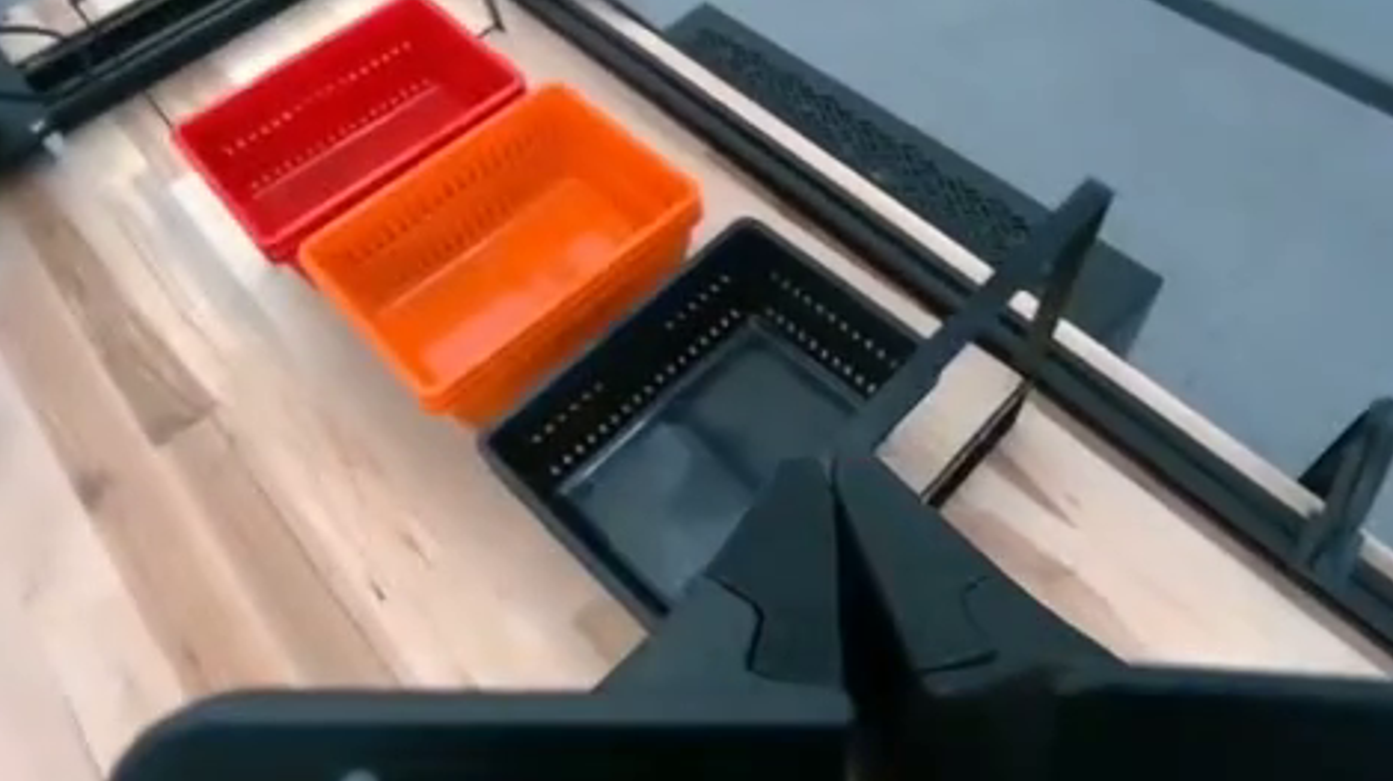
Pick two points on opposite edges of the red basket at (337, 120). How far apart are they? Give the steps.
Real span ~ 15.9 cm
Edge pixels: (223, 202), (463, 26)
Span in the image = sqrt((463 - 223)**2 + (202 - 26)**2) = 298 px
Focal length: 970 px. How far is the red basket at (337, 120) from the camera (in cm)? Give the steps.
Distance from the camera = focal length * real span / span in the image = 970 * 15.9 / 298 = 51.8 cm
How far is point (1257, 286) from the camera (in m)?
1.516
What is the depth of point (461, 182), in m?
0.478
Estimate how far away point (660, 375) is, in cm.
44.7
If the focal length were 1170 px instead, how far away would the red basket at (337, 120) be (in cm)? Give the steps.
Distance from the camera = focal length * real span / span in the image = 1170 * 15.9 / 298 = 62.4 cm
